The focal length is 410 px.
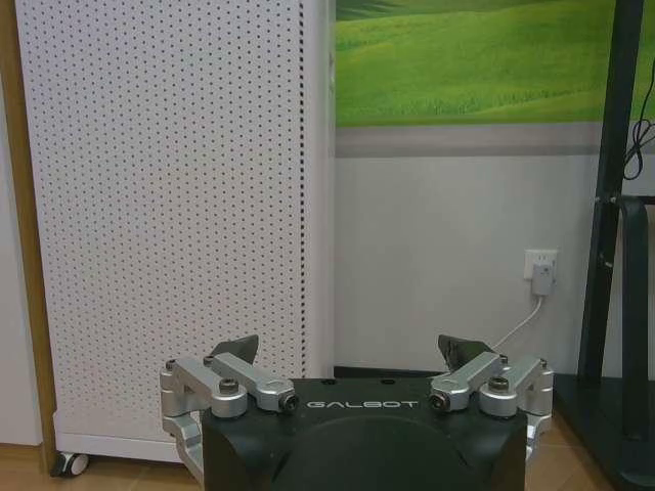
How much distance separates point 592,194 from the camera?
1069 mm

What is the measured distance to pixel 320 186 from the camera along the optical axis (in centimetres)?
72.0

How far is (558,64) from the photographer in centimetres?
103.2

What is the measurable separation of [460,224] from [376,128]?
1.169ft

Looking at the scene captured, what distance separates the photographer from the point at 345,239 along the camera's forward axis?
1179 mm

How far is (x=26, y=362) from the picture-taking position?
2.640ft

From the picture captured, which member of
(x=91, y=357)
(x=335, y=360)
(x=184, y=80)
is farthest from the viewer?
(x=335, y=360)

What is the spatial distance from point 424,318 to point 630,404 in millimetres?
510

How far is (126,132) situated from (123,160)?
49 mm

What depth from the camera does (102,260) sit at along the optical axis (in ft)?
2.499

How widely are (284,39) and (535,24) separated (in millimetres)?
748

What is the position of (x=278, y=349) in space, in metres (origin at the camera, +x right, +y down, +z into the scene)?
(-0.091, 0.179, 0.742)

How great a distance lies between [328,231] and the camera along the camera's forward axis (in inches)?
33.23

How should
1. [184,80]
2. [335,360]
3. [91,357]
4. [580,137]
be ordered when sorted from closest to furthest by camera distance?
[184,80]
[91,357]
[580,137]
[335,360]

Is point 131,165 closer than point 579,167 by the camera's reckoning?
Yes

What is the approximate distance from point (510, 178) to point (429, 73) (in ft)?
1.178

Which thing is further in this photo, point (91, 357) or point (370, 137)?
point (370, 137)

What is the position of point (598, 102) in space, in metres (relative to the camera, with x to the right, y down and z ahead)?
(0.698, -0.387, 1.032)

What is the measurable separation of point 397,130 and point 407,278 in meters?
0.420

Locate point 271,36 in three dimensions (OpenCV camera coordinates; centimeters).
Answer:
(-9.3, -35.4, 65.7)

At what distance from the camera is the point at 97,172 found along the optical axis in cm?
73.5

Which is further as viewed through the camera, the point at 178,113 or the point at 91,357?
the point at 91,357

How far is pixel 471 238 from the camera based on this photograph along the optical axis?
1.130m
